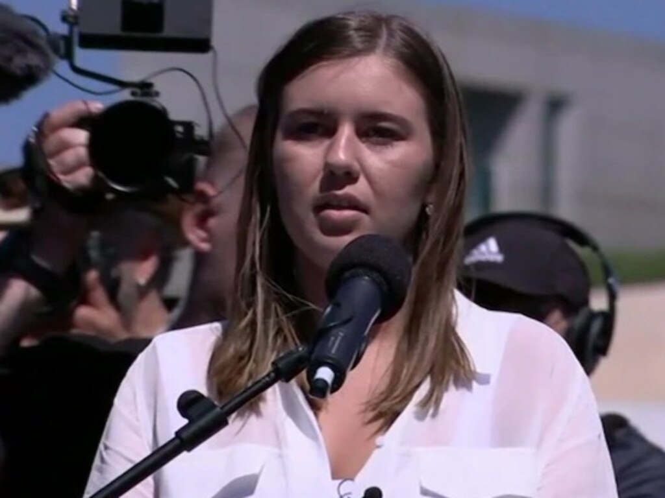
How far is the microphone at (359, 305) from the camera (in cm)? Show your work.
Edges: (367, 234), (323, 398)
True size across the line of sight ≈ 20.5 cm
Size in pixels = sqrt((367 - 323)^2 + (398 - 234)^2) = 170 px
Focal length ≈ 4500 px
Distance from the camera = focal length * true size / size in pixels = 4500 * 20.5 / 170 = 542.6 cm
